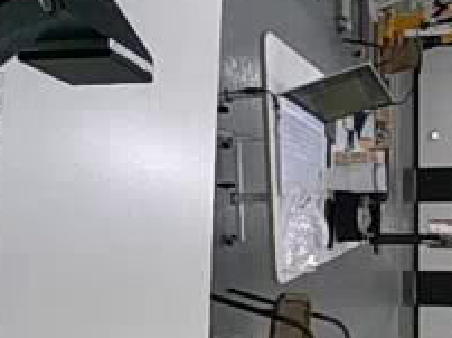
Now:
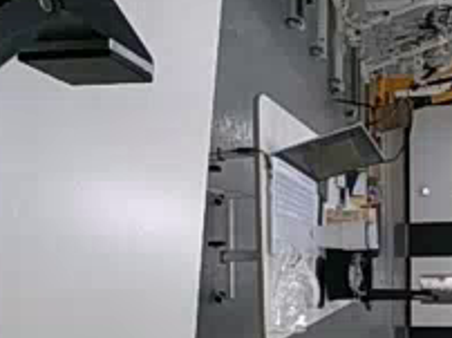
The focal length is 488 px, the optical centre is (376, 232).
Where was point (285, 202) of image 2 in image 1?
[293, 144]
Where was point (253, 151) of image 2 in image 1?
[261, 91]
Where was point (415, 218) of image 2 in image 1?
[423, 163]
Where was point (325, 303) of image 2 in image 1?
[334, 244]
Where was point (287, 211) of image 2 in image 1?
[296, 153]
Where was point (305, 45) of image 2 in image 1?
out of view
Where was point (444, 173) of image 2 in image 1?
out of view
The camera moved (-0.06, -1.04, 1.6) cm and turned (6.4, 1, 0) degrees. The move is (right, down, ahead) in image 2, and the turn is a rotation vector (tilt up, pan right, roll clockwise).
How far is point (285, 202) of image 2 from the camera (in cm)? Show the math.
In image 1: (293, 144)
Lens distortion: small
Corrected for the turn = (293, 144) rotated by (-6.4, -1, 0) degrees = (285, 199)
Shift in y = 199 - 202 = -3 px, too small to triangulate
Estimated depth ≈ 123.3 cm
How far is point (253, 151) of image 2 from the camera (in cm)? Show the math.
In image 1: (261, 91)
Lens distortion: small
Corrected for the turn = (261, 91) rotated by (-6.4, -1, 0) degrees = (255, 148)
Shift in y = 148 - 151 = -3 px, too small to triangulate
Estimated depth ≈ 110.5 cm
